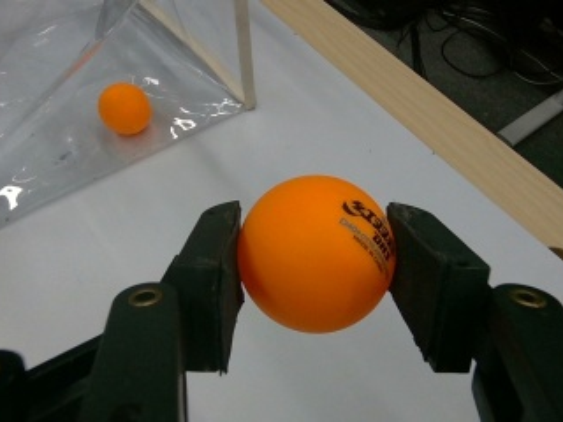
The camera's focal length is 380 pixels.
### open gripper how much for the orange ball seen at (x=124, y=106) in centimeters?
~3.8cm

